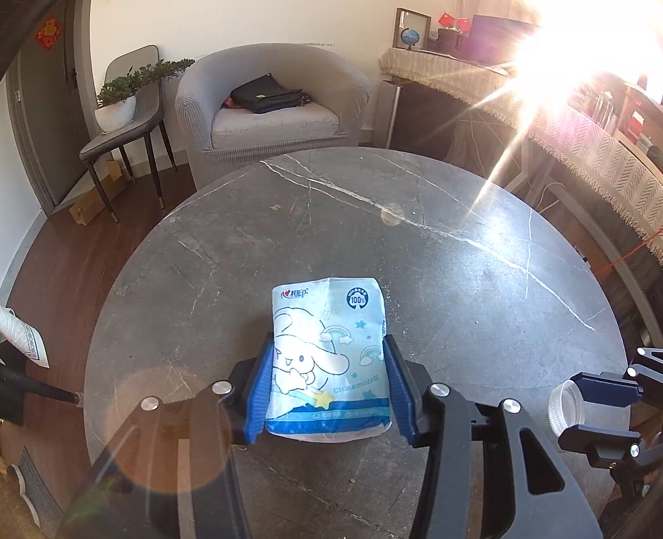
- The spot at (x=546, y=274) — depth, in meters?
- 0.179 meters from the camera.
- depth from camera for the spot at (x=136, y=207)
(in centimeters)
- About 101.6 centimeters from the camera.
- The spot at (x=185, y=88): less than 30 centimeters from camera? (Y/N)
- N
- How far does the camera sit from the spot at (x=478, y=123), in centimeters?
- The camera is 116.0 centimeters from the spot at (x=478, y=123).
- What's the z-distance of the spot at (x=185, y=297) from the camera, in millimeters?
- Roughly 140 millimeters from the viewpoint.
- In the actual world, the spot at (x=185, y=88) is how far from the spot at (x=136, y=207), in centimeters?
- That's roughly 74.5 centimeters.
